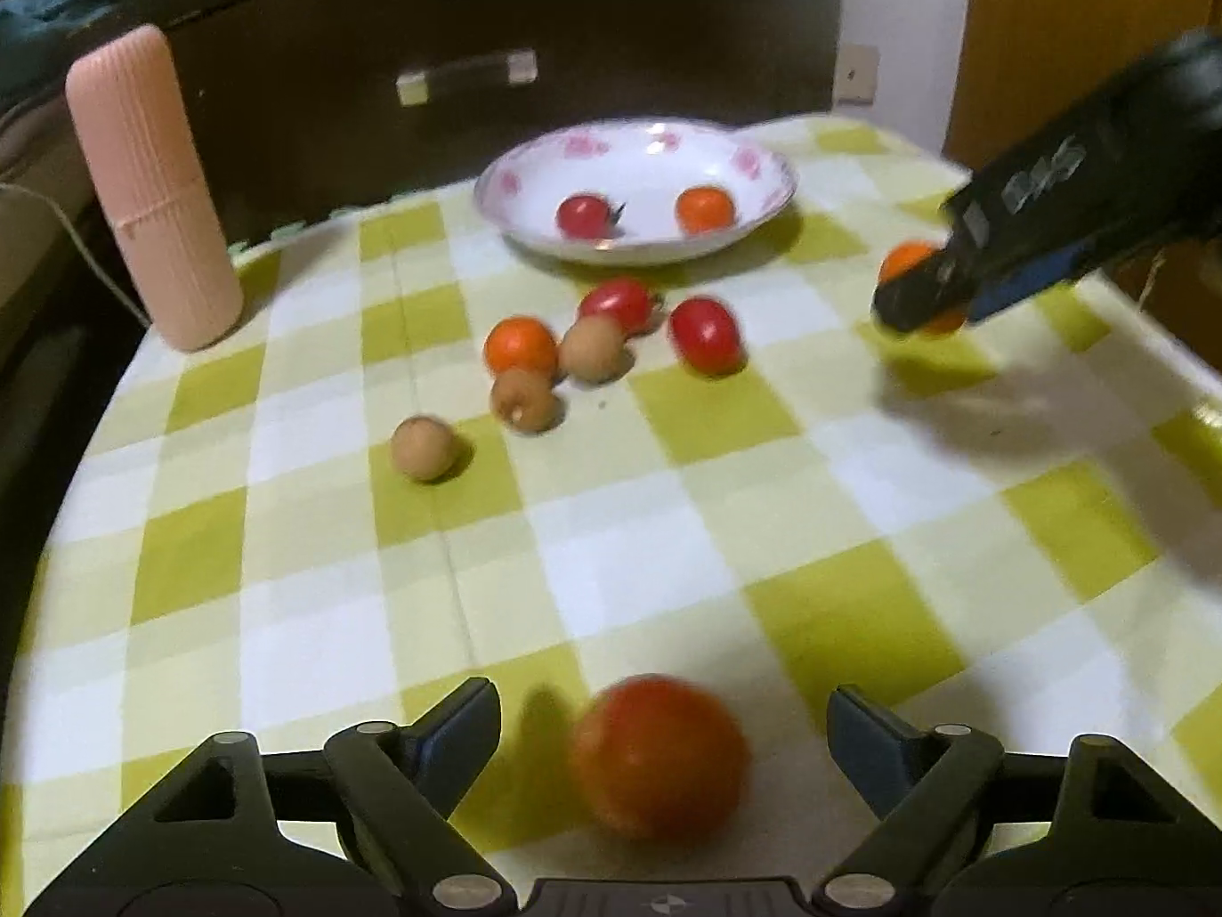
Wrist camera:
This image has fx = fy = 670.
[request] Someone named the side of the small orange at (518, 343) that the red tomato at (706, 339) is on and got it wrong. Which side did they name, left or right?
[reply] left
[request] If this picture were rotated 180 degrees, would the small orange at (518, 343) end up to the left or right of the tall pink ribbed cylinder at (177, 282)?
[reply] left
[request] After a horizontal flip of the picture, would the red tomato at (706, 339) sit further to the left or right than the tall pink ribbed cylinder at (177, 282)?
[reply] left
